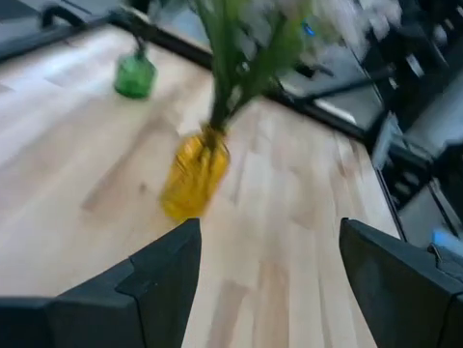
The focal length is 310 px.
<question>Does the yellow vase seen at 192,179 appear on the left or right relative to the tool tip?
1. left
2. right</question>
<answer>1</answer>
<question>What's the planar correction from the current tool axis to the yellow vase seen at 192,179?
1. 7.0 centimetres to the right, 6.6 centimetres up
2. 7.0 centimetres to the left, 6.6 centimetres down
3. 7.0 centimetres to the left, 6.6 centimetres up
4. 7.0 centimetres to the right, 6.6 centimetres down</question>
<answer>2</answer>
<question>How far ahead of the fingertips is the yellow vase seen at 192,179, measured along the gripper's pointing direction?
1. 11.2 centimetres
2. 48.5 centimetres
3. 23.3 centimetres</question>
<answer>3</answer>
